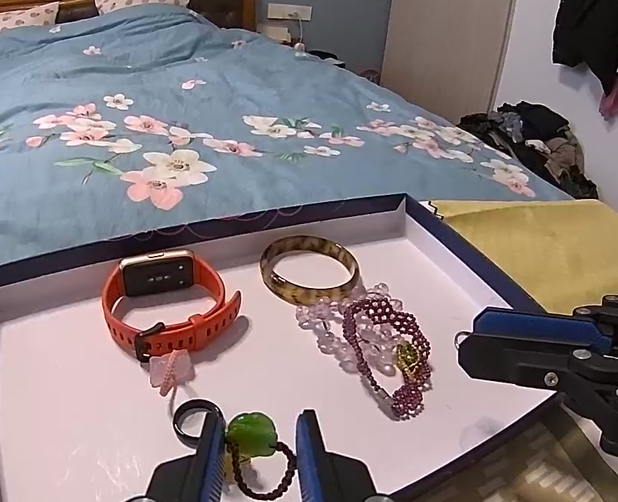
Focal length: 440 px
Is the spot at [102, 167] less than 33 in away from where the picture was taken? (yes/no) yes
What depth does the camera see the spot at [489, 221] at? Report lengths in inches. 15 in
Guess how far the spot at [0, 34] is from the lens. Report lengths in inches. 52 in
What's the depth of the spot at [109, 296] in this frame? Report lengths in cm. 21 cm
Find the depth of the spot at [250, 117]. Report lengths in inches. 33 in
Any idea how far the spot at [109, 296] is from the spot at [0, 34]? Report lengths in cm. 187 cm
